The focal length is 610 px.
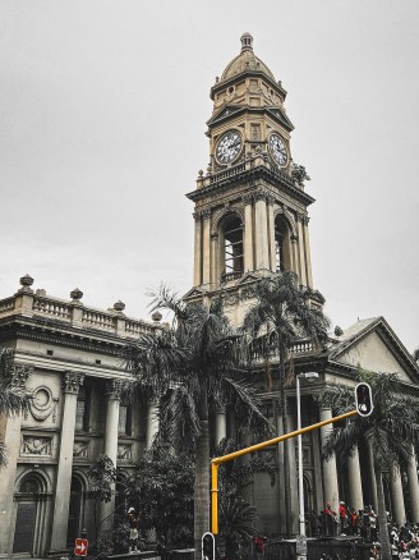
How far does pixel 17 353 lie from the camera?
103ft

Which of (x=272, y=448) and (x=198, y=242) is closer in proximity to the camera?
(x=272, y=448)

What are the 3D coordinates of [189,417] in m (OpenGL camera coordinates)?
(-0.70, -4.92, -22.44)

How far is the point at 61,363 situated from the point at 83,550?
575 inches

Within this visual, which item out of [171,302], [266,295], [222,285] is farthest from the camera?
[222,285]

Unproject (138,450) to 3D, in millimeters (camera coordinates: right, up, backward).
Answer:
(-4183, -10070, -37273)

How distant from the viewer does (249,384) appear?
4197 centimetres

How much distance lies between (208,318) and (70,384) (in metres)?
13.1

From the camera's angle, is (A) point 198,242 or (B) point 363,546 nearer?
(B) point 363,546

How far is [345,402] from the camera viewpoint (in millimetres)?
32611

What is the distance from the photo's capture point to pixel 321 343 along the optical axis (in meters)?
40.5

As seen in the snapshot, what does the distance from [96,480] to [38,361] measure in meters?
6.64

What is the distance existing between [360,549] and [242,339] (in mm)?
15826

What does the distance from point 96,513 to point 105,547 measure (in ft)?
11.1

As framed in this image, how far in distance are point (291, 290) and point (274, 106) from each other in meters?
29.2

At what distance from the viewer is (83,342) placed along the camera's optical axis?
33907 millimetres

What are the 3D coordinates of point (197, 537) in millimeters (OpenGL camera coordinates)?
(-403, -8915, -22011)

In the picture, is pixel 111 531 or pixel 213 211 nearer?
pixel 111 531

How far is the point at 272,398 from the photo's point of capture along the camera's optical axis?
135 feet

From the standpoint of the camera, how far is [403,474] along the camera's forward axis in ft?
161

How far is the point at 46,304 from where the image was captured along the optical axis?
3334 centimetres

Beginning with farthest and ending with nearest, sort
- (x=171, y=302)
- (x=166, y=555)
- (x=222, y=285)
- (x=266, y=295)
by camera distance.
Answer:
(x=222, y=285) → (x=266, y=295) → (x=166, y=555) → (x=171, y=302)

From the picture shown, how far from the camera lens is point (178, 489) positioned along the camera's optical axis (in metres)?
30.1
